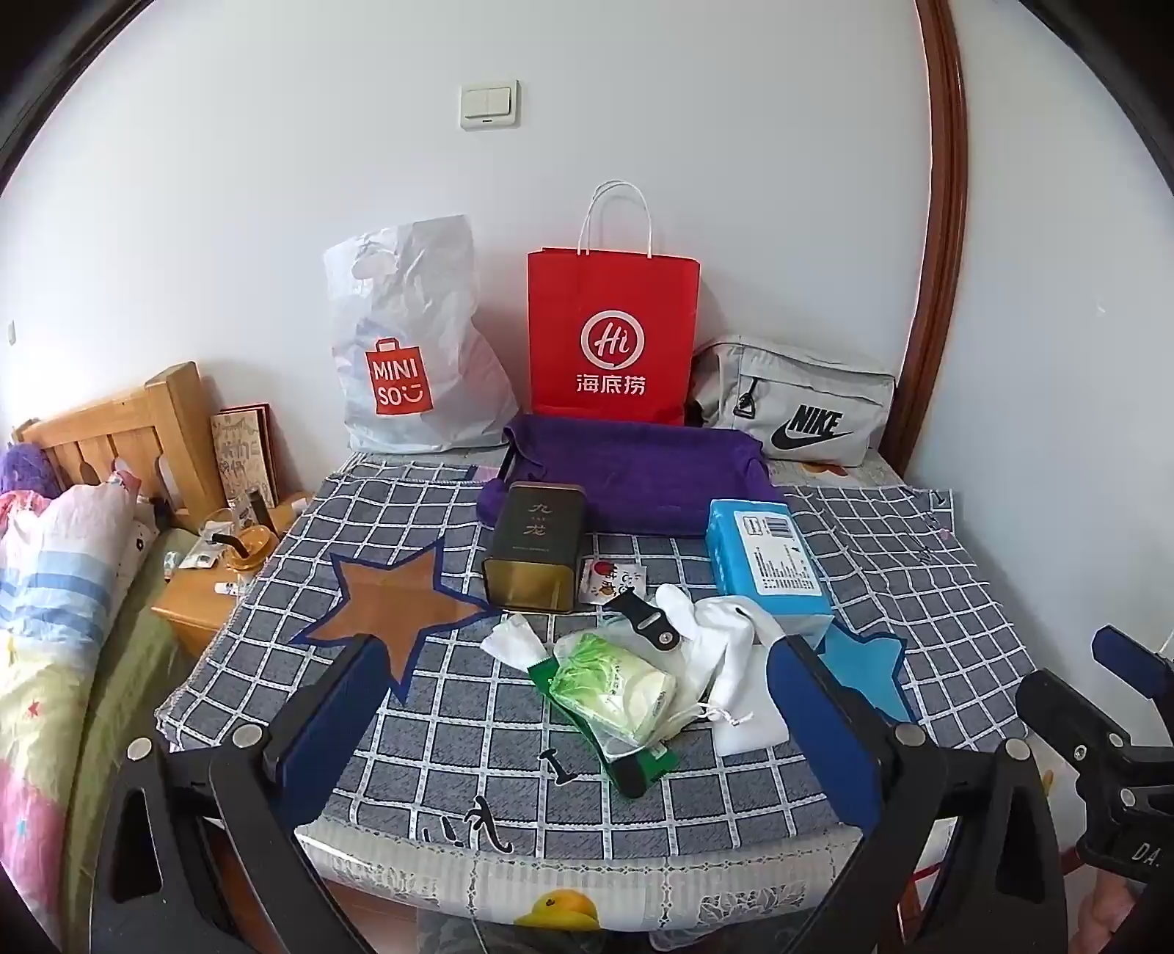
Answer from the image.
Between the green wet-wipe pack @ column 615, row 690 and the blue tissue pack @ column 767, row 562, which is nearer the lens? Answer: green wet-wipe pack
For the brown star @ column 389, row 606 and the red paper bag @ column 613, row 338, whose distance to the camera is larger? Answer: red paper bag
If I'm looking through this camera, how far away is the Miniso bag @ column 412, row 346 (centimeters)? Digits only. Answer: 49.3
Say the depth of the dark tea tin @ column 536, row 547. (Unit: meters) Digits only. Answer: 0.381
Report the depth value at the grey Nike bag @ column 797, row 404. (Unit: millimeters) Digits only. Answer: 604
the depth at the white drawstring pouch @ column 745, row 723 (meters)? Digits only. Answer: 0.280
